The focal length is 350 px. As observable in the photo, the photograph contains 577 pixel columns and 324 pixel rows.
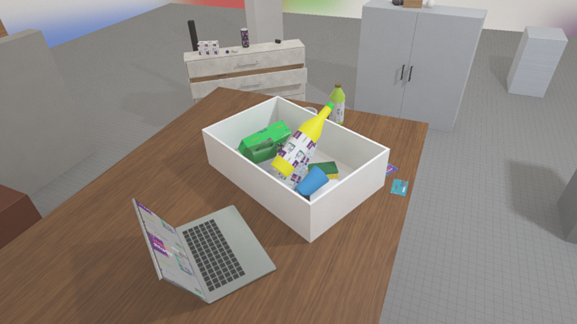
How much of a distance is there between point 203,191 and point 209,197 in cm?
4.3

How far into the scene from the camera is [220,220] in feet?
4.00

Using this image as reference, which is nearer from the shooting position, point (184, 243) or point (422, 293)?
point (184, 243)

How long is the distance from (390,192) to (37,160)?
7.567ft

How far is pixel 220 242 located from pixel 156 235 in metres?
0.22

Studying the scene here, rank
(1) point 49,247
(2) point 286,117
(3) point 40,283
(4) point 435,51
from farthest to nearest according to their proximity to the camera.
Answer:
1. (4) point 435,51
2. (2) point 286,117
3. (1) point 49,247
4. (3) point 40,283

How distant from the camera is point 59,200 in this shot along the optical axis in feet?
7.65

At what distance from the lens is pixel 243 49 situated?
264.5 cm

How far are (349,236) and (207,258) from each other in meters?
0.46

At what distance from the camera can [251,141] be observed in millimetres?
1447

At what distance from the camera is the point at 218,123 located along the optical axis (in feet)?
4.71

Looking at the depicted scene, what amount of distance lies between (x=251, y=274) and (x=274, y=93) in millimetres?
1967

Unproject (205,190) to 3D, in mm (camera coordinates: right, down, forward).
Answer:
(-319, 110, 1366)

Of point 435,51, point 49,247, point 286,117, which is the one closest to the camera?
point 49,247

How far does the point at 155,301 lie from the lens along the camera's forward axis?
3.269 feet

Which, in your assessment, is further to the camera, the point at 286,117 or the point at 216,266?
the point at 286,117

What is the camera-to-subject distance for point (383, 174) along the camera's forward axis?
4.289ft

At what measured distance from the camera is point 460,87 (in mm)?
2566

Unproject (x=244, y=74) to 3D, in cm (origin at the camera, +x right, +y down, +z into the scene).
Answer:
(-34.2, -68.1, 274.6)

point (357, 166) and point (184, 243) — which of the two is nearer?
point (184, 243)

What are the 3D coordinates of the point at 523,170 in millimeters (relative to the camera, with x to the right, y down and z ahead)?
(1591, 59, 2403)

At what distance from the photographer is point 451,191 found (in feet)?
7.44

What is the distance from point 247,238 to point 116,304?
41.1 centimetres
